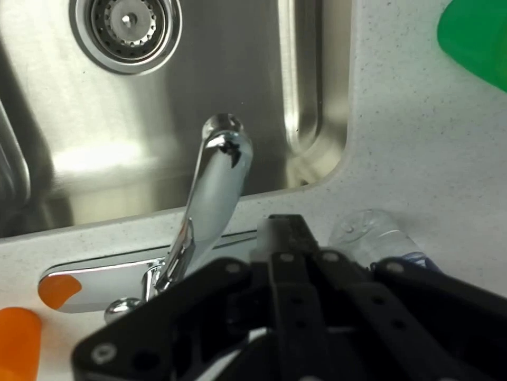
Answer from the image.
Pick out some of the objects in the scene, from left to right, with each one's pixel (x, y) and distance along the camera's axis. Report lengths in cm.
- metal sink strainer: [122, 36], 45.3 cm
- clear plastic bottle: [368, 237], 37.3 cm

